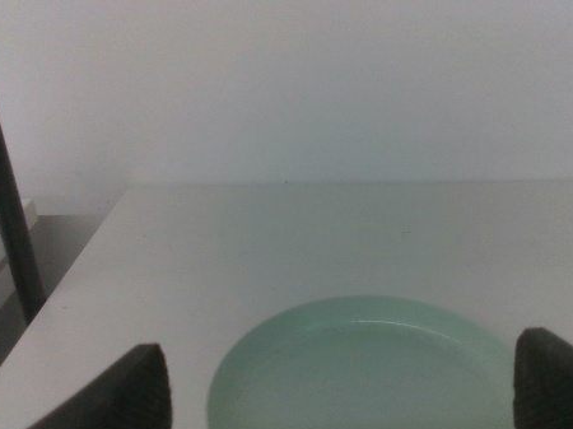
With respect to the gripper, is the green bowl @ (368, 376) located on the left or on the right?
Right
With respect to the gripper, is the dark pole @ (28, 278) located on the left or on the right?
Left
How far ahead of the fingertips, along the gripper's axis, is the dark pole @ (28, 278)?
Roughly 30.8 cm
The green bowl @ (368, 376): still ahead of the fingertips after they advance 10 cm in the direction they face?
Yes
